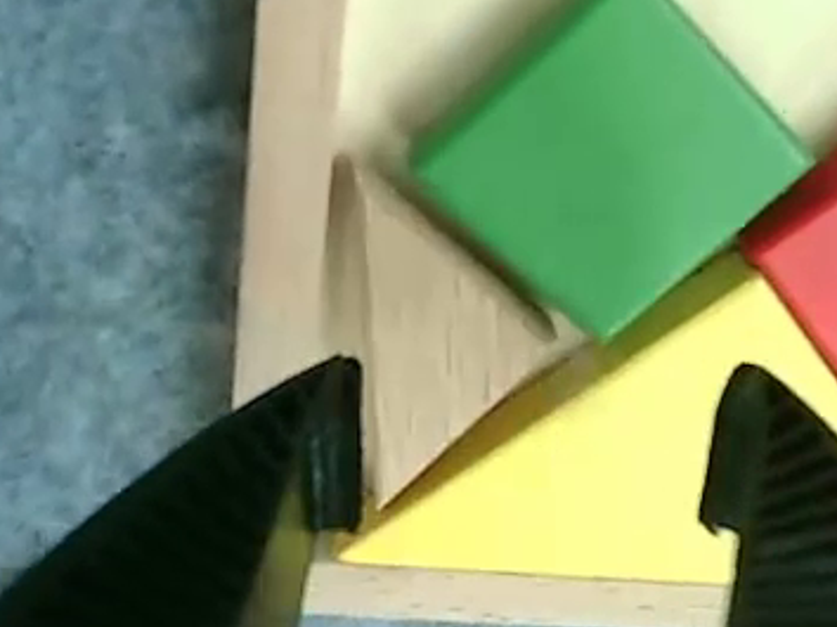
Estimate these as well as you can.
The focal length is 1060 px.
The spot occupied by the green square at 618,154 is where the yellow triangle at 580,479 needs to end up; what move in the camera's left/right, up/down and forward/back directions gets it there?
Right 0.2 cm, up 4.3 cm, back 1.8 cm.
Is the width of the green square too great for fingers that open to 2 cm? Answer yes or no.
Yes.
